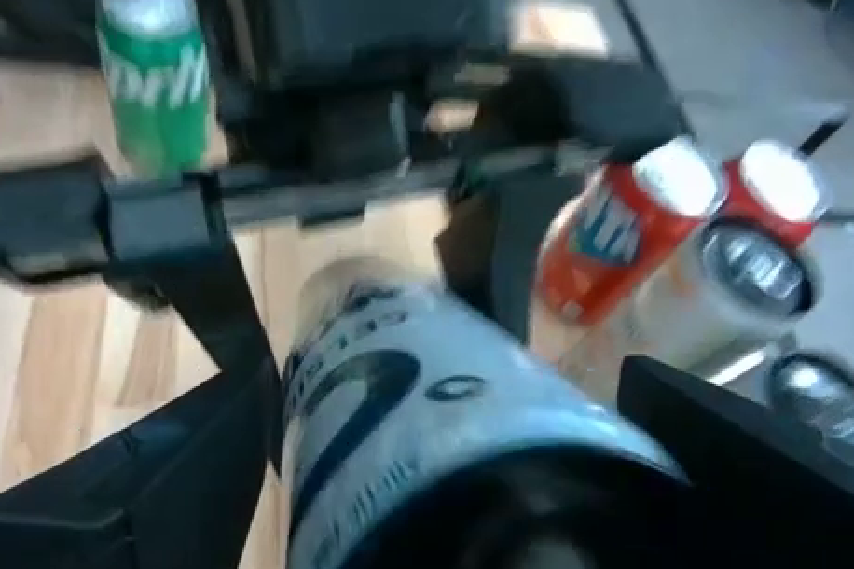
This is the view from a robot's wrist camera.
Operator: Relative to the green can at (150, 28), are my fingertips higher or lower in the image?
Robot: lower
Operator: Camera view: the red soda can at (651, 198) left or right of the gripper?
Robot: right
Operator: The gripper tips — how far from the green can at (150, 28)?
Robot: 34.0 cm
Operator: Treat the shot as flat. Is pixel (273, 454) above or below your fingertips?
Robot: below
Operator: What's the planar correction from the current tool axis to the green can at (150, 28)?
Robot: left by 16.1 cm, up by 7.2 cm
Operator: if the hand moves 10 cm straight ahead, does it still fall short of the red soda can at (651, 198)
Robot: yes
